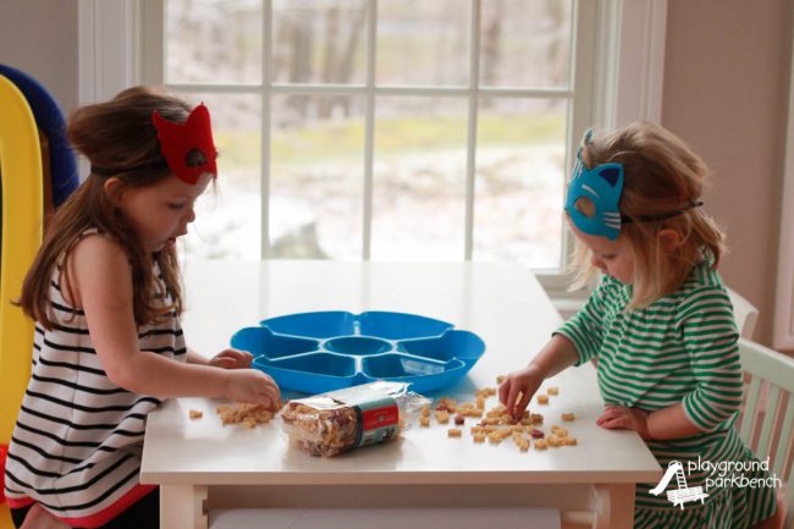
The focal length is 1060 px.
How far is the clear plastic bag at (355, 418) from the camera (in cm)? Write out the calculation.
Endpoints: (284, 432), (430, 400)
Physical span ≈ 19.1 cm
Span in pixels = √((430 - 284)² + (432 - 400)²) = 149 px
Depth = focal length × physical span / span in pixels = 1060 × 19.1 / 149 = 135.9 cm
